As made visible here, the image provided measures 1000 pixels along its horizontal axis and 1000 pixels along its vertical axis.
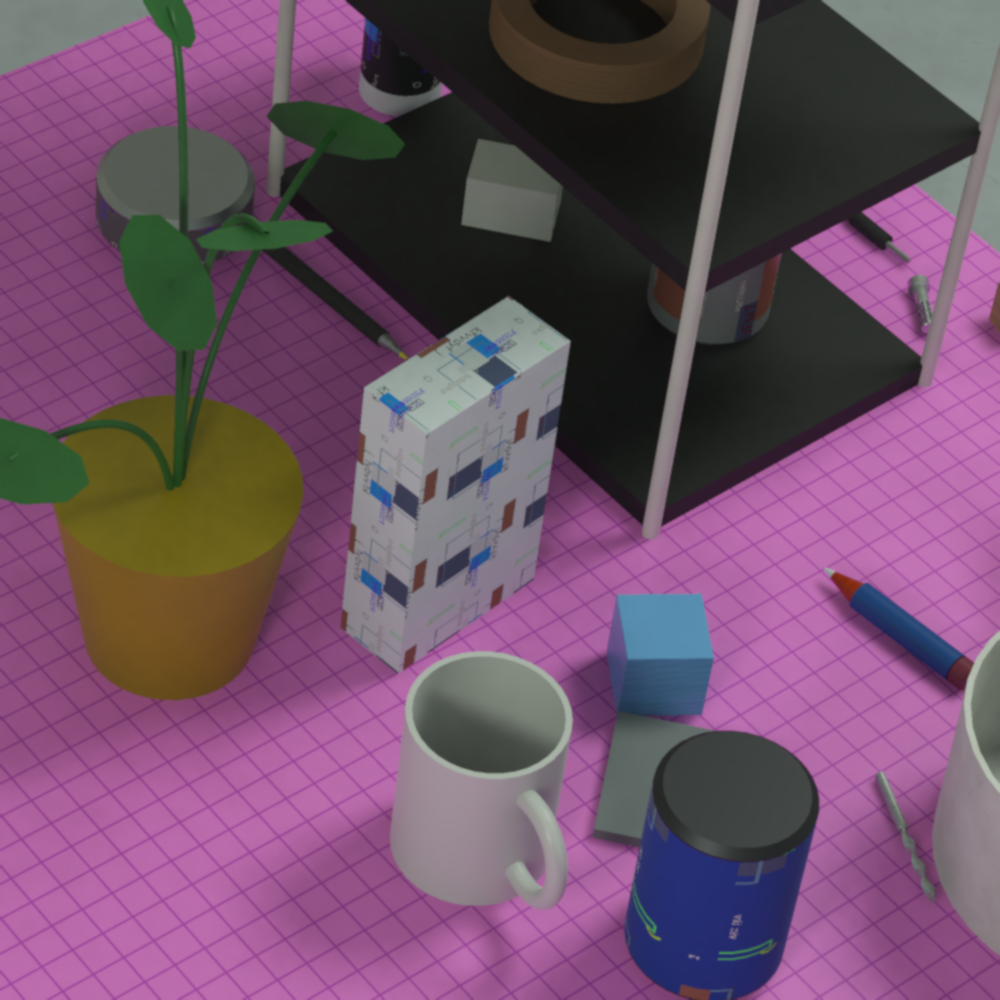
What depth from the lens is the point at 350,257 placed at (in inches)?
77.88

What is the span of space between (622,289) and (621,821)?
0.36 m

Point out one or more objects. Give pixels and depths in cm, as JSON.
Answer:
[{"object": "can", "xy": [720, 864], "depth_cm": 158.1}, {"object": "cube", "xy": [659, 654], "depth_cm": 174.4}]

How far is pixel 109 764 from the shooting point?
1.72 metres

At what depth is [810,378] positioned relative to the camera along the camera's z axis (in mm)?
1930

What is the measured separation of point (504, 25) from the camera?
5.967 ft

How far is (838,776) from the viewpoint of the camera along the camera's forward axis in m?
1.76

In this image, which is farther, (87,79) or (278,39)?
(87,79)

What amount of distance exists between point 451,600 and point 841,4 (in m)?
1.56

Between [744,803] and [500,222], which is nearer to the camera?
[744,803]

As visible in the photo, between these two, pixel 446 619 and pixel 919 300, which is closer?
pixel 446 619

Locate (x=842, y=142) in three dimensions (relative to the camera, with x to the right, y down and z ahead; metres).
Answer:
(0.170, -0.177, 1.813)

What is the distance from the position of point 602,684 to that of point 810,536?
155 mm

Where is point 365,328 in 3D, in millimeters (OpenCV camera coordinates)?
(-71, -91, 1932)

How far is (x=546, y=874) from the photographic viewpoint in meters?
1.63

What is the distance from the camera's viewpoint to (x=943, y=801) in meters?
1.71

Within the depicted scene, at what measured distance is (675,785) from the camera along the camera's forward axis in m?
1.60

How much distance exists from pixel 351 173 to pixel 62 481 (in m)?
0.47
